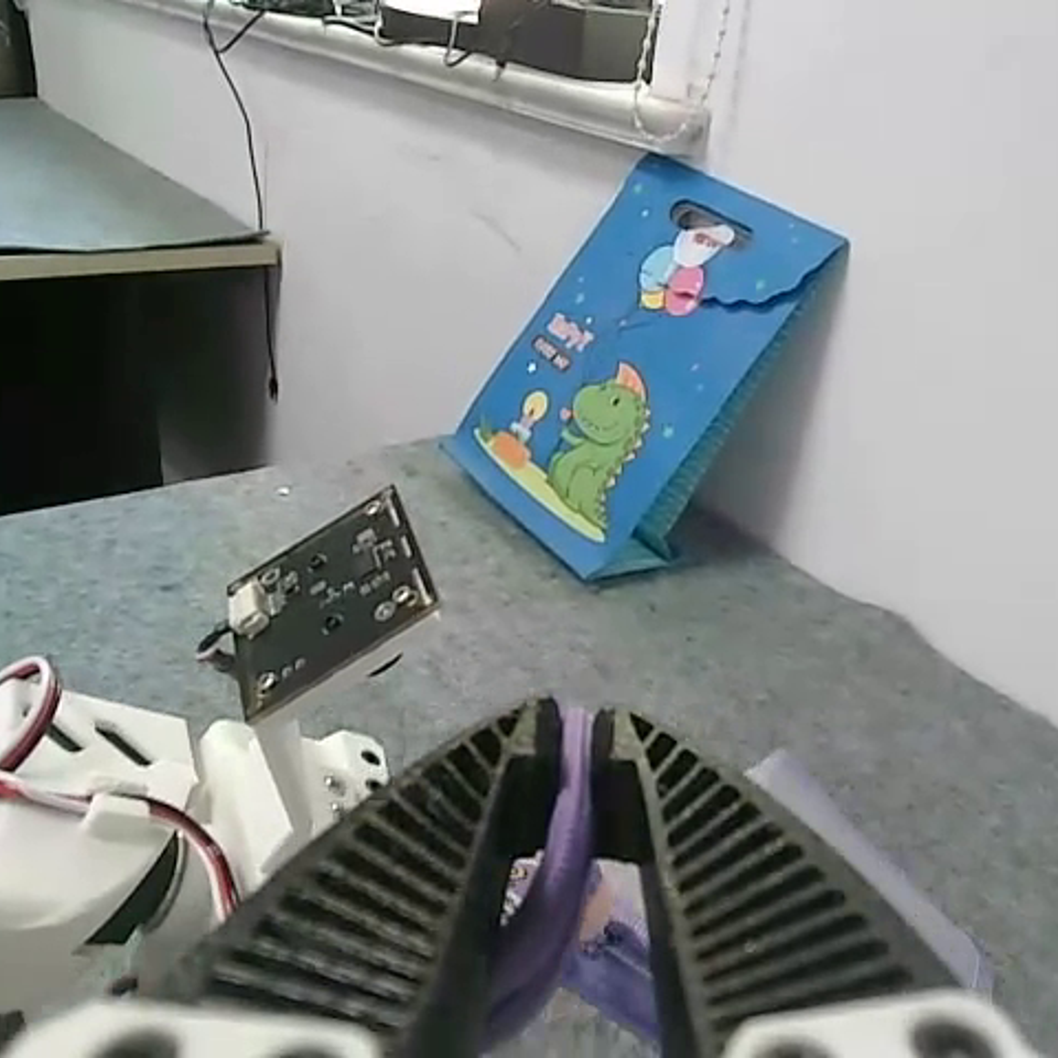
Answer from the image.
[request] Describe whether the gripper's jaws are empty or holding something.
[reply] Holding a purple strap
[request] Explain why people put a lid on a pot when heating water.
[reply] A lid traps heat and steam, so the water boils faster.
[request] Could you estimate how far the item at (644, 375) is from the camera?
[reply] 27.0 inches
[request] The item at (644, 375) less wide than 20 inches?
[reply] Yes
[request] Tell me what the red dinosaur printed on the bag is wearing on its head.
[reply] The dinosaur is green, not red, and it wears an orange party hat.
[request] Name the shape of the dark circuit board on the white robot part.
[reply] Flat rectangle
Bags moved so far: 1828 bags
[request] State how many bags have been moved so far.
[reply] So far, 1828 bags have been moved.
